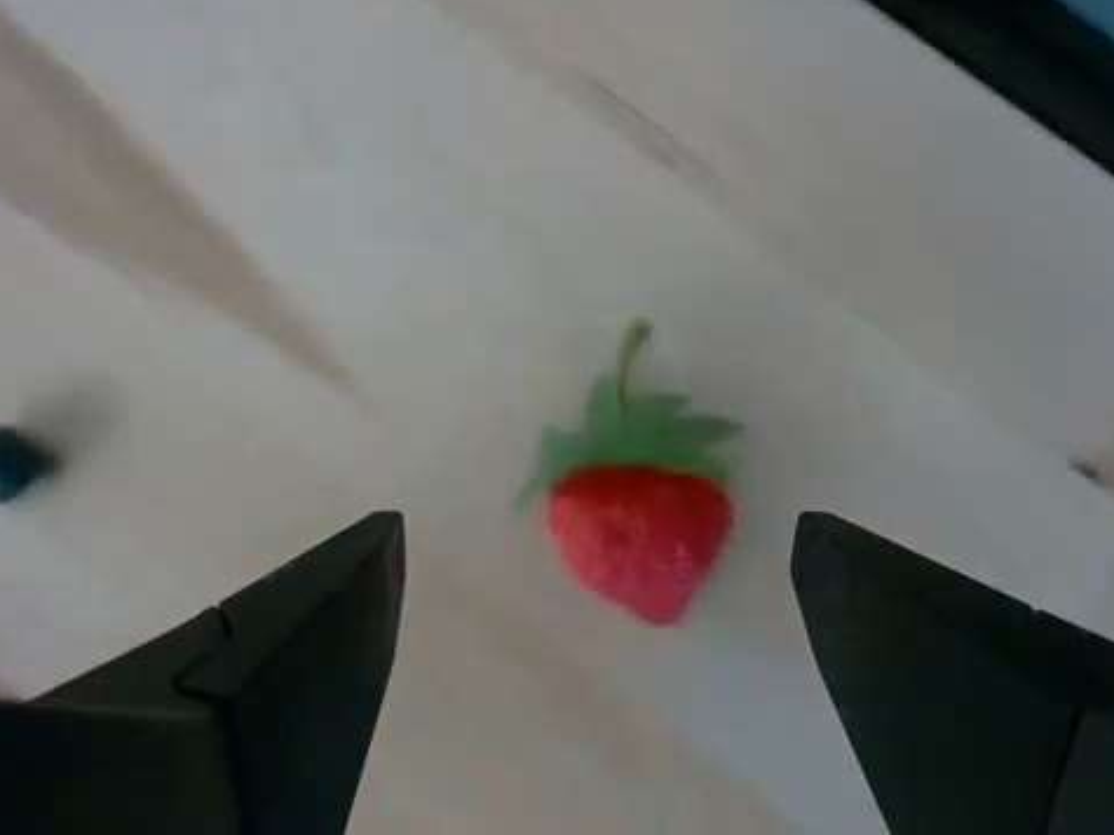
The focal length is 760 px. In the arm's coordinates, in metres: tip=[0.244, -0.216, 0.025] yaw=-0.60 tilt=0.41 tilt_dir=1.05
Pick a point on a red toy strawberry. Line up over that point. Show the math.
Red toy strawberry: at (632, 472)
Spot straight below the gripper: (613, 541)
Gap right in the image ≈ 0.003 m
Gap up in the image ≈ 0.012 m
Image right, in the arm's axes = (cos(yaw), sin(yaw)) = (cos(-0.60), sin(-0.60)) = (0.825, -0.565)
Image up, in the arm's axes = (-sin(yaw), cos(yaw)) = (0.565, 0.825)
Move = gap right * image right + gap up * image up = 0.003 * (0.825, -0.565) + 0.012 * (0.565, 0.825) = (0.009, 0.008) m
New position = tip + move = (0.244, -0.216) + (0.009, 0.008) = (0.253, -0.208) m
Distance to move = sqrt(0.009^2 + 0.008^2) = 0.012 m
Lined up to begin with (within 0.02 m)? 0.012 < 0.02, so yes
